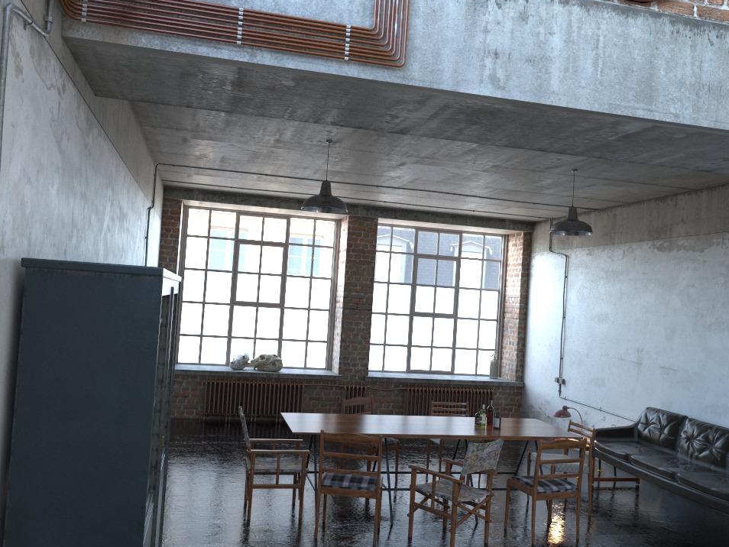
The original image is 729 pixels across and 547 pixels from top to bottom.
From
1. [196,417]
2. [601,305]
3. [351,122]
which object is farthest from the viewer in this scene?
[196,417]

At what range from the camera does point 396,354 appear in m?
13.2

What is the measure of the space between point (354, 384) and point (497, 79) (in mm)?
8903

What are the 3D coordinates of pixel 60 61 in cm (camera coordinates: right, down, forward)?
(-152, -106, 341)

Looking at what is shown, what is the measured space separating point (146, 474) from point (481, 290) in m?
11.2

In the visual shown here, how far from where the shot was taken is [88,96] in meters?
4.19

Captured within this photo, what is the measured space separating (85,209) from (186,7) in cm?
158

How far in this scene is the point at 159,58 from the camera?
3.62 m

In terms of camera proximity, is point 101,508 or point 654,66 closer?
point 101,508

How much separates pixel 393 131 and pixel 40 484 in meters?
3.17

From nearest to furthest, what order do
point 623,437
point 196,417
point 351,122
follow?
point 351,122, point 623,437, point 196,417

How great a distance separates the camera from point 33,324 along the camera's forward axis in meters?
2.82

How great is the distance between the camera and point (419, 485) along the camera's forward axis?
21.3 feet

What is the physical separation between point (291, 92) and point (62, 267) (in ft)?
5.96

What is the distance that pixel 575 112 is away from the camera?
13.5 ft

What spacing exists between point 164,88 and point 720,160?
4.02 metres

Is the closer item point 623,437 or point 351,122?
point 351,122

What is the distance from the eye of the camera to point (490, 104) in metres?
4.05

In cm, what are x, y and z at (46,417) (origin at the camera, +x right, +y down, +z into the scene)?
(-133, 60, 283)

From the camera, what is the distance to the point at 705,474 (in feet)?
23.4

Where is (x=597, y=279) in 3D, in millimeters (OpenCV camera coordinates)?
(3689, 103, 10735)

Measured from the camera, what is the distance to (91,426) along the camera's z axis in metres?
2.87

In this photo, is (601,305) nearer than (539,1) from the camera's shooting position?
No
